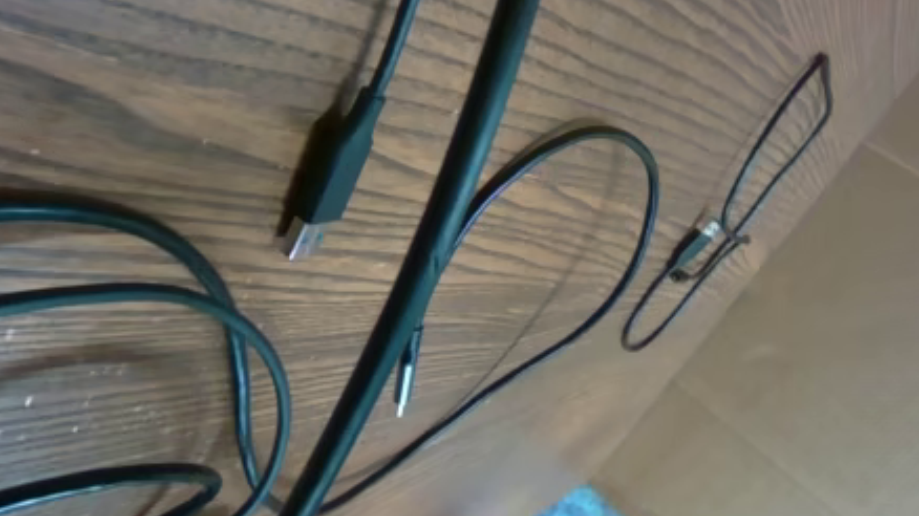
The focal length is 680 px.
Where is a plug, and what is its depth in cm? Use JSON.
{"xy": [334, 160], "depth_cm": 17.2}
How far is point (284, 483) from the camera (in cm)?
28.7
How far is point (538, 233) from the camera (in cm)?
30.8
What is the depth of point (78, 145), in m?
0.129
